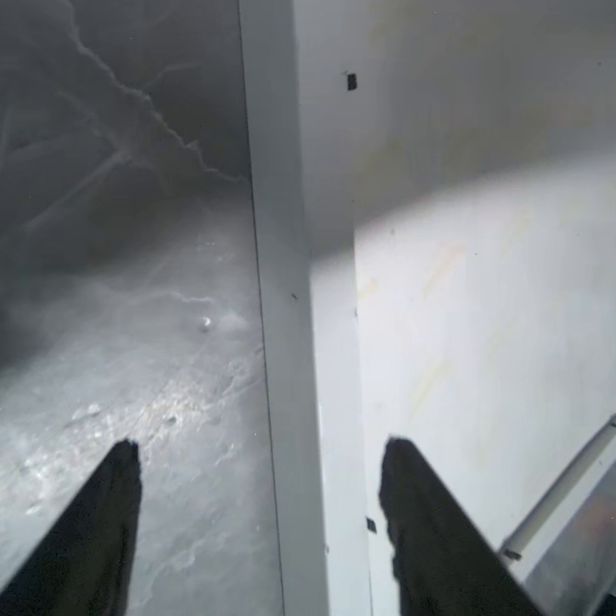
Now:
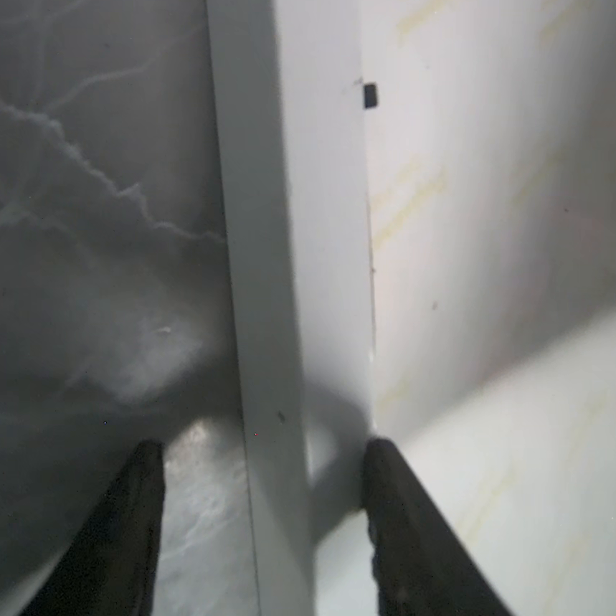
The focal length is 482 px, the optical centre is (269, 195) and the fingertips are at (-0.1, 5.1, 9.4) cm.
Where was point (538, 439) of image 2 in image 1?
[464, 345]
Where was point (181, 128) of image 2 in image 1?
[223, 103]
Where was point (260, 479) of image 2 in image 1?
[274, 354]
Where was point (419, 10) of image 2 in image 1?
[383, 24]
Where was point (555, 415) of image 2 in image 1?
[476, 330]
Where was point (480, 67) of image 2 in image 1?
[418, 66]
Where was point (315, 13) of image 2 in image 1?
[317, 29]
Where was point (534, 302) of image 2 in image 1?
[460, 236]
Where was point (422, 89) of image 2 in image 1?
[385, 80]
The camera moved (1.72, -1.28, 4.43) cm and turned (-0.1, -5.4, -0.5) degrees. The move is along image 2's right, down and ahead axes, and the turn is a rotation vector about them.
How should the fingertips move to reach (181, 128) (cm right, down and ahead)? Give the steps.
Match in image 1: (223, 103)
Lens distortion: small
Corrected for the turn = (223, 103) rotated by (0.1, 5.4, 0.5) degrees = (269, 102)
Parallax in x = 269 - 181 = 88 px
Pixels from centre = 269 - 269 = 0 px
Depth = (focal length * move right - pixels from centre * move ahead) / parallax = (482 * 1.72 - 0 * 4.43) / 88 = (829.04 - 0) / 88 = 829.04 / 88 = 9.4 cm
Right of the camera = (x - centre x) * depth / focal length = (181 - 269) * 9.4 / 482 = -1.7 cm
Down from the camera = (y - centre y) * depth / focal length = (128 - 195) * 9.4 / 482 = -1.3 cm
From the fingertips = (right, down, depth) - fingertips = (-1.7, -1.3, 9.4) - (-0.1, 5.1, 9.4) = (-1.6, -6.4, 0.0) cm
Would the fingertips close on that exact spot? no
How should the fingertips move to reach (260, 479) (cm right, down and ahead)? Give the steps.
Match in image 1: (274, 354)
Lens distortion: small
Corrected for the turn = (274, 354) rotated by (0.1, 5.4, 0.5) degrees = (318, 354)
Parallax in y = 354 - 479 = -125 px
Pixels from centre = 354 - 195 = 159 px
Depth = (focal length * move down - pixels from centre * move ahead) / parallax = (482 * (-1.28) - 159 * 4.43) / (-125) = (-616.96 - 704.37) / (-125) = -1321.33 / (-125) = 10.6 cm
Right of the camera: about -0.2 cm
Down from the camera: about 5.8 cm
From the fingertips = (right, down, depth) - fingertips = (-0.2, 5.8, 10.6) - (-0.1, 5.1, 9.4) = (-0.1, 0.7, 1.2) cm
Would the fingertips close on that exact spot? maybe
